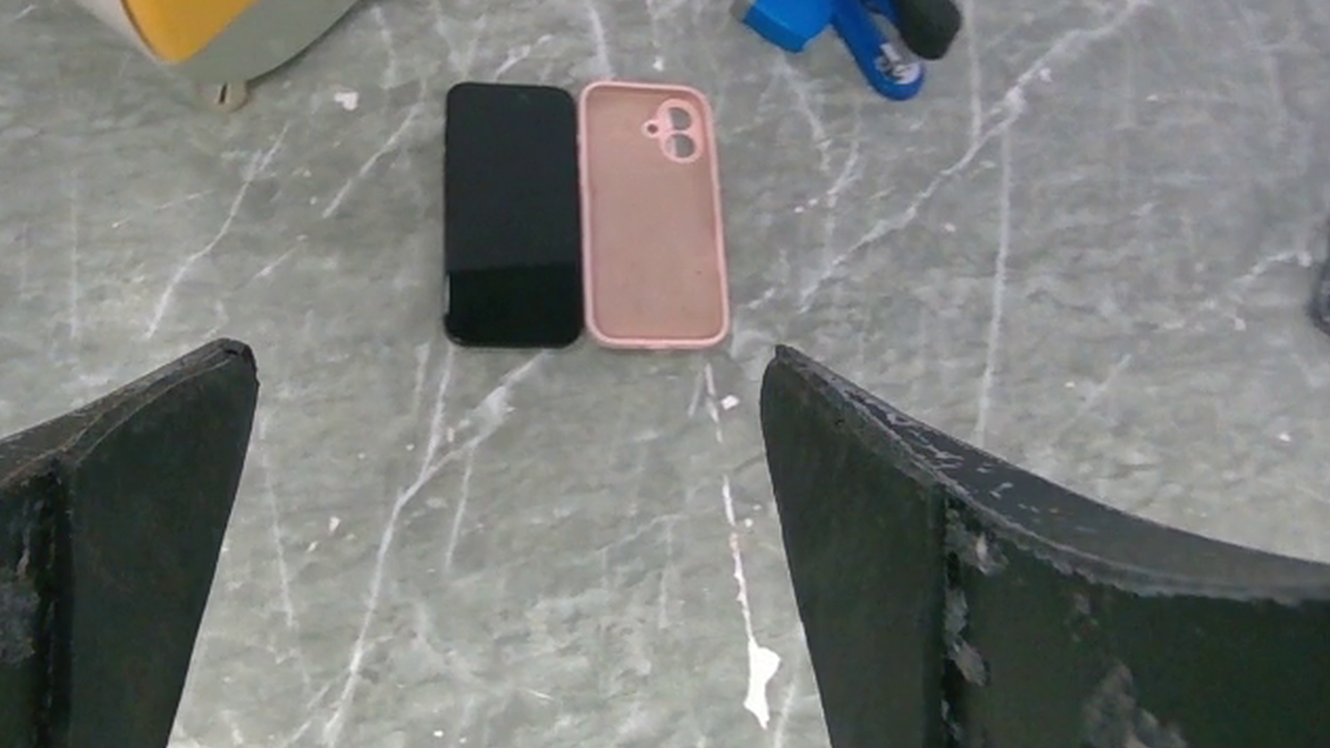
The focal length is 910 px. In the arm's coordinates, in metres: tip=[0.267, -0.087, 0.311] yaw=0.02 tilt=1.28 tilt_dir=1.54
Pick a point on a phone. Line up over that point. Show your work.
Phone: at (511, 242)
Going straight down, the gripper lands at: (413, 528)
Offset right in the image ≈ 0.041 m
Offset up in the image ≈ 0.144 m
Image right, in the arm's axes = (cos(yaw), sin(yaw)) = (cos(0.02), sin(0.02)) = (1.000, 0.020)
Image up, in the arm's axes = (-sin(yaw), cos(yaw)) = (-0.020, 1.000)
Move = offset right × image right + offset up × image up = 0.041 × (1.000, 0.020) + 0.144 × (-0.020, 1.000) = (0.038, 0.145) m
New position = tip + move = (0.267, -0.087) + (0.038, 0.145) = (0.305, 0.058) m
Length of the move = √(0.038² + 0.145²) = 0.150 m
Lined up to begin with (within 0.02 m)? 0.150 ≥ 0.02, so no
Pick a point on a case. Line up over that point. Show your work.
Case: at (654, 213)
Going straight down, the gripper lands at: (413, 528)
Offset right in the image ≈ 0.119 m
Offset up in the image ≈ 0.168 m
Image right, in the arm's axes = (cos(yaw), sin(yaw)) = (cos(0.02), sin(0.02)) = (1.000, 0.020)
Image up, in the arm's axes = (-sin(yaw), cos(yaw)) = (-0.020, 1.000)
Move = offset right × image right + offset up × image up = 0.119 × (1.000, 0.020) + 0.168 × (-0.020, 1.000) = (0.116, 0.170) m
New position = tip + move = (0.267, -0.087) + (0.116, 0.170) = (0.383, 0.083) m
Length of the move = √(0.116² + 0.170²) = 0.206 m
Lined up to begin with (within 0.02 m)? 0.206 ≥ 0.02, so no
